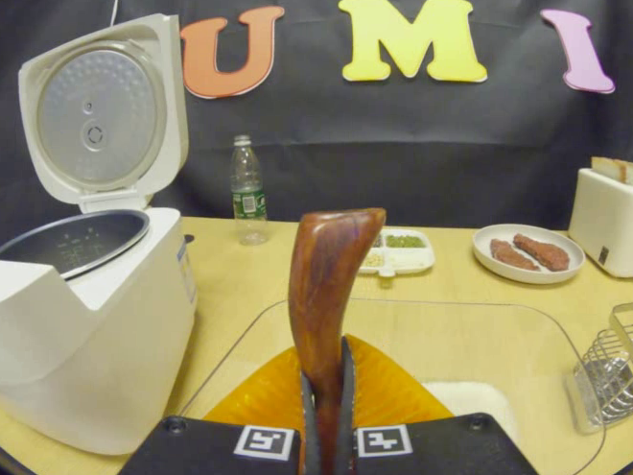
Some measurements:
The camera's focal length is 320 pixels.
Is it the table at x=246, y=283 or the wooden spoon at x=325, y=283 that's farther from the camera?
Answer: table
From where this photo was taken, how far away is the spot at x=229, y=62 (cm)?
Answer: 68
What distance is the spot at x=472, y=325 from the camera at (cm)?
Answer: 32
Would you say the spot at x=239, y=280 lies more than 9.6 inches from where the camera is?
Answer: yes
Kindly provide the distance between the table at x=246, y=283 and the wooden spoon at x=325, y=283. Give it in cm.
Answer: 37
